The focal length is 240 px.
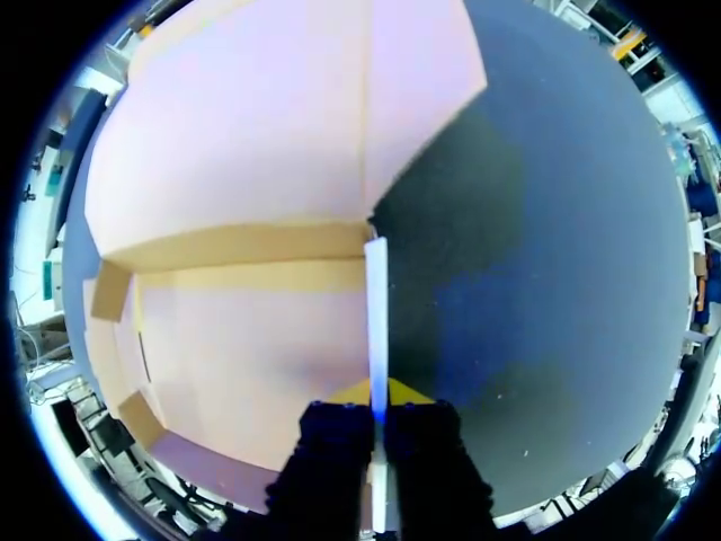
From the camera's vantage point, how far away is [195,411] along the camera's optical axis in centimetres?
11.6

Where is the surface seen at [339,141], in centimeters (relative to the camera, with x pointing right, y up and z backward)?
(-1.9, 7.6, -10.4)

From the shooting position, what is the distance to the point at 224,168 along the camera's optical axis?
105 mm

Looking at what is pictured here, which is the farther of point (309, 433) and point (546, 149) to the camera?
point (546, 149)

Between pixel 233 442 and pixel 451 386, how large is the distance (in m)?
0.147

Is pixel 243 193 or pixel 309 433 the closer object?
pixel 309 433

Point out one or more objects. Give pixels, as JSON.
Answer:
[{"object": "thin white end wall", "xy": [374, 306]}]

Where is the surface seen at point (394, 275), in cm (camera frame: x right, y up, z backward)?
(0.8, 0.6, -10.6)

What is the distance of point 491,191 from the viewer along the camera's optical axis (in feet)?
0.334

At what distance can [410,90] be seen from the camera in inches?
3.92

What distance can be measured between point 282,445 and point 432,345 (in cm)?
10.9

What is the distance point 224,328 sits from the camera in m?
0.113

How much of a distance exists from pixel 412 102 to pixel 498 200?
72 mm

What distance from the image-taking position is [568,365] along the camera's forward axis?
105mm

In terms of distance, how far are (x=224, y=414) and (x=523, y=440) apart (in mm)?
196

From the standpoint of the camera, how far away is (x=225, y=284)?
11.3 centimetres

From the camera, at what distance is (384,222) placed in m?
0.105

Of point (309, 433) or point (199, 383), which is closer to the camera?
point (309, 433)
